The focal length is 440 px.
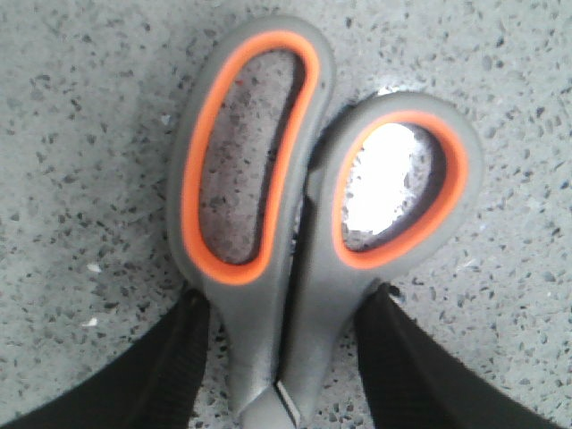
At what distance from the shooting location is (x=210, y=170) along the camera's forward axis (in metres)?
0.12

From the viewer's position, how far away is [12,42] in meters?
0.11

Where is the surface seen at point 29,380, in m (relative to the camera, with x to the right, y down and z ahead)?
(-0.072, 0.051, 0.124)

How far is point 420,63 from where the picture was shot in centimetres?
11.7

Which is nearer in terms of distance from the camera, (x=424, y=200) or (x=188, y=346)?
(x=188, y=346)

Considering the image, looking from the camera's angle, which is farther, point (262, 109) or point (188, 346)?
point (262, 109)

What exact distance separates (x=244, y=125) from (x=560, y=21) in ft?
0.29

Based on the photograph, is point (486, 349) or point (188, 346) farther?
point (486, 349)

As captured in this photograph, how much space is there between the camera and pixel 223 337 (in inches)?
4.86

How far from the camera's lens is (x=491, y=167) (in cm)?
12.0

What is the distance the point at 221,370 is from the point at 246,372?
1.0 centimetres

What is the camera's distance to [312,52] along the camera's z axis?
10.8 centimetres

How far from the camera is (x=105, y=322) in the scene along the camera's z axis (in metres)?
0.12

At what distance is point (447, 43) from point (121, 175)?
0.304ft

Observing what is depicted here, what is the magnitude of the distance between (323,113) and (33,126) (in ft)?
0.25

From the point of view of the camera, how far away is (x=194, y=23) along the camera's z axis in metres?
0.11

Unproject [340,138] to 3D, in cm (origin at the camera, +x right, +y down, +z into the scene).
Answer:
(1.4, -1.4, 11.0)

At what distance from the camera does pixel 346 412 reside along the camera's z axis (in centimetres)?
12.8

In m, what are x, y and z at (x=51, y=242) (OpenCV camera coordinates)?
(-0.064, 0.012, 0.120)

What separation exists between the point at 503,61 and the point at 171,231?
98 millimetres

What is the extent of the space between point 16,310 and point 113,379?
0.07 m
